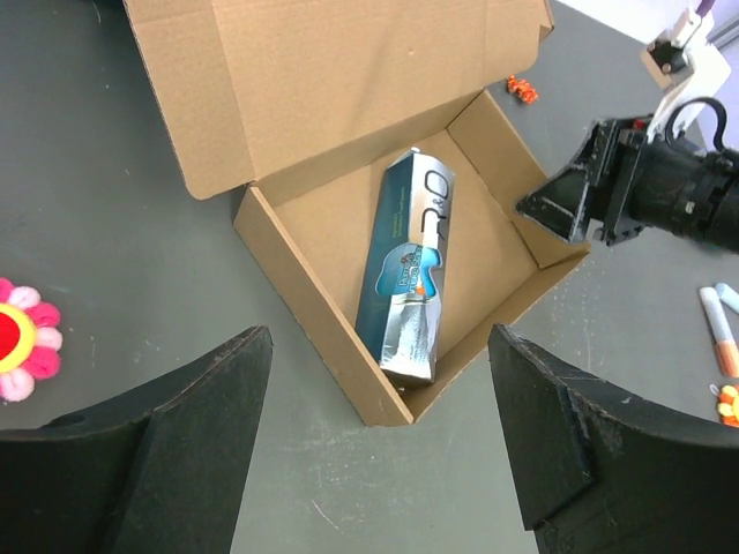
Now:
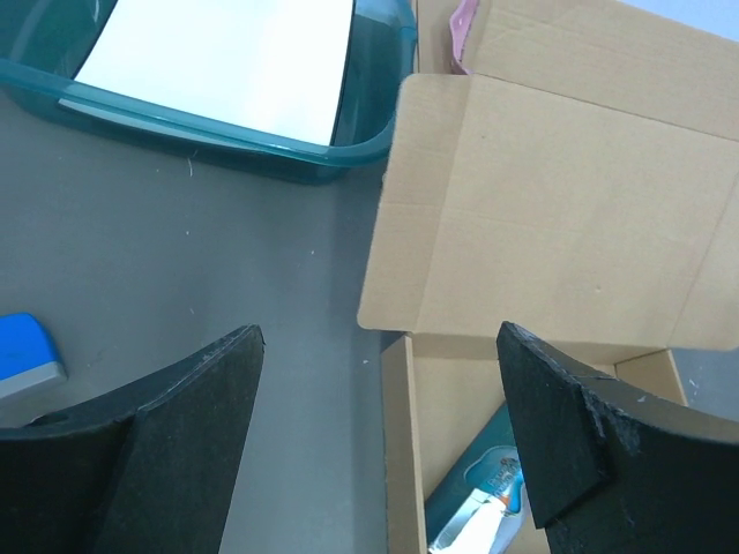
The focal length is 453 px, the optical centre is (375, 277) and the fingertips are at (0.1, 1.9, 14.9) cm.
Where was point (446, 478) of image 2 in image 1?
[361, 302]
